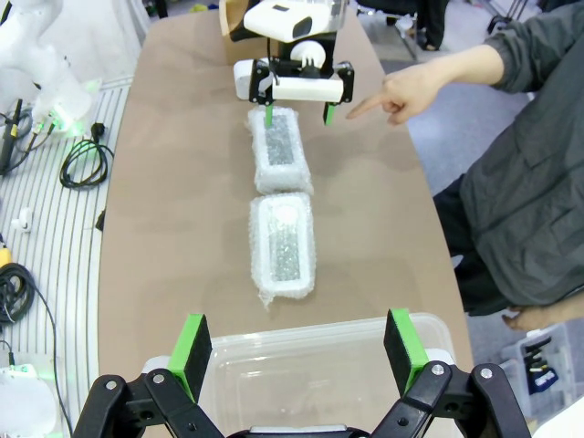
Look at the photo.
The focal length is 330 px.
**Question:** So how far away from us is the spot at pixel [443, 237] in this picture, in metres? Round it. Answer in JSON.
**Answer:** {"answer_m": 0.54}

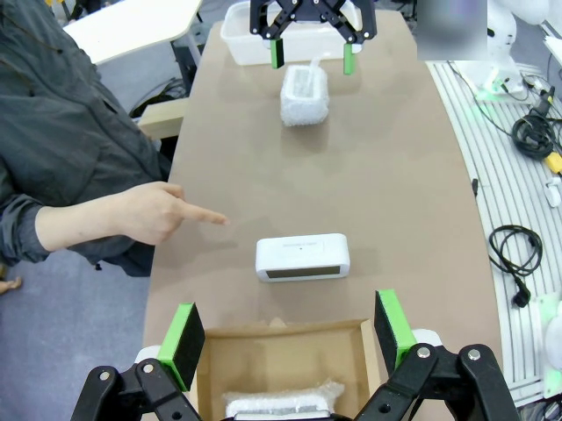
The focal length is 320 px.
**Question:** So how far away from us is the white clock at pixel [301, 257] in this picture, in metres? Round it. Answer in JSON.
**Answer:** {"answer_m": 0.44}

